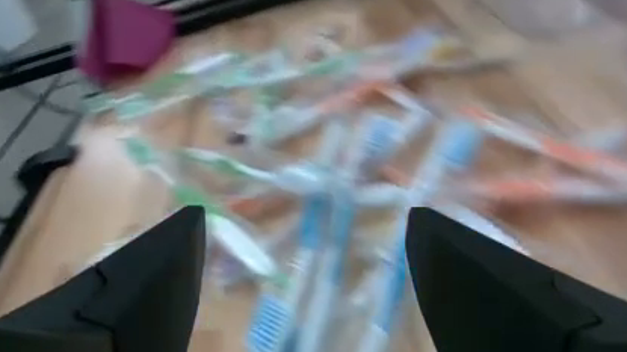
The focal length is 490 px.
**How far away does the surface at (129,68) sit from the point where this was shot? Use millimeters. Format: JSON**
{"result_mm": 567}

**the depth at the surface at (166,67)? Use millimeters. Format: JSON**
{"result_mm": 564}

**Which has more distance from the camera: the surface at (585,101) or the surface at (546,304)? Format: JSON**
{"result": "surface at (585,101)"}

